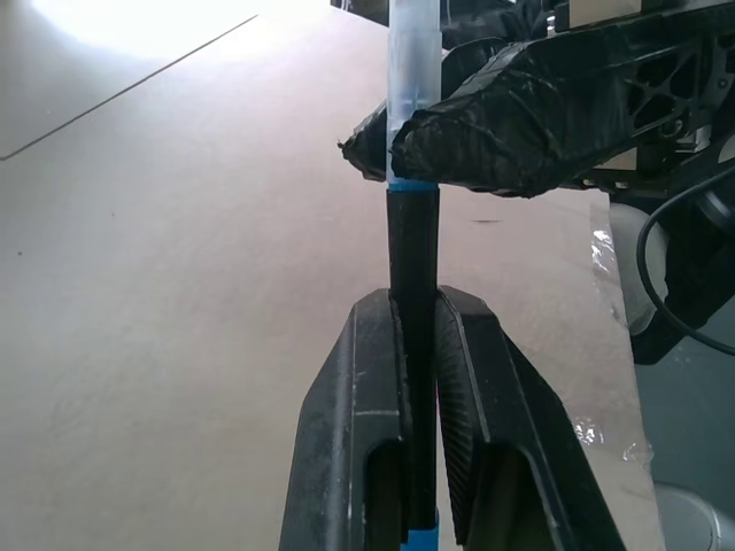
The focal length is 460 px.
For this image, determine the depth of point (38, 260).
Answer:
19.4 centimeters
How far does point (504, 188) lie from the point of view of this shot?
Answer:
7.7 centimeters
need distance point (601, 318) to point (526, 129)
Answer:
23.0 centimeters
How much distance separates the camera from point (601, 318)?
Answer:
26.9 centimeters
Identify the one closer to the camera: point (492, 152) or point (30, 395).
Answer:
point (492, 152)
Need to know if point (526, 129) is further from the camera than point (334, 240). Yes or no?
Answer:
no
